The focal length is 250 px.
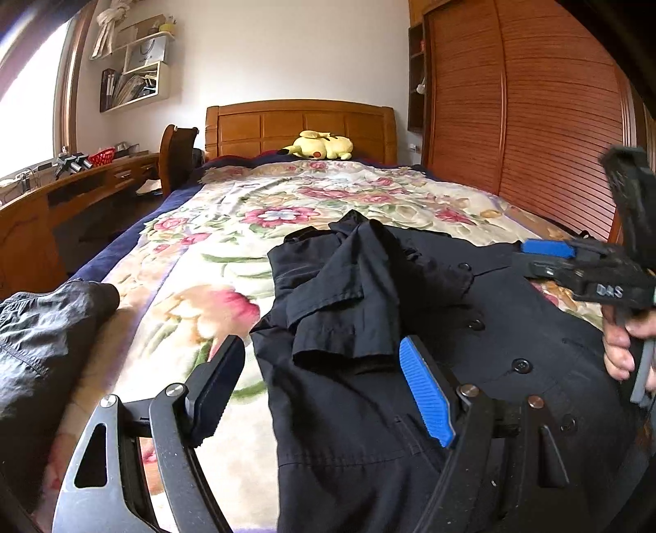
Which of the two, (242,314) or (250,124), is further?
(250,124)

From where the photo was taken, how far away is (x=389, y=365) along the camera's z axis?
0.685 ft

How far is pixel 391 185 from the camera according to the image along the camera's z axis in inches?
41.83

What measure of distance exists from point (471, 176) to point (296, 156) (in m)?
1.023

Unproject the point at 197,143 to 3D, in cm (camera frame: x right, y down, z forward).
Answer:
(-87.8, -93.1, 146.1)

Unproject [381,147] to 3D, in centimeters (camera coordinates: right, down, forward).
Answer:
(44.1, -95.1, 168.6)

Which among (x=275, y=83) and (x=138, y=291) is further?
(x=275, y=83)

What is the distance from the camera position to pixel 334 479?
11.3 centimetres

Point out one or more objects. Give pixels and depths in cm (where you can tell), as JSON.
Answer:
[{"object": "yellow plush toy", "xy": [322, 146], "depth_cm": 142.4}, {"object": "wooden headboard", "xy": [299, 122], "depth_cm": 151.7}, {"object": "slatted wardrobe", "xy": [533, 122]}, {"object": "floral bedspread", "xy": [230, 229], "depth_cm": 54.0}, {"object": "black buttoned coat", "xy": [431, 328], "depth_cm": 26.1}]

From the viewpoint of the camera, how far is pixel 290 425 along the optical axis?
0.467 ft

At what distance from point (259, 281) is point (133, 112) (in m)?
2.028

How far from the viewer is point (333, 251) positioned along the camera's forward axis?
1.355 feet

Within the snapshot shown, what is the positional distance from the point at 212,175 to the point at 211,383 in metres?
1.380

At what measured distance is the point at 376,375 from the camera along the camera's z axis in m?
0.204

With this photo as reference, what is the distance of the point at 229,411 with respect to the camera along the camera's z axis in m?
0.176

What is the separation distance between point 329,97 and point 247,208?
1419mm

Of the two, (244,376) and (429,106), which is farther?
(429,106)

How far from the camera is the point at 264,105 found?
56.25 inches
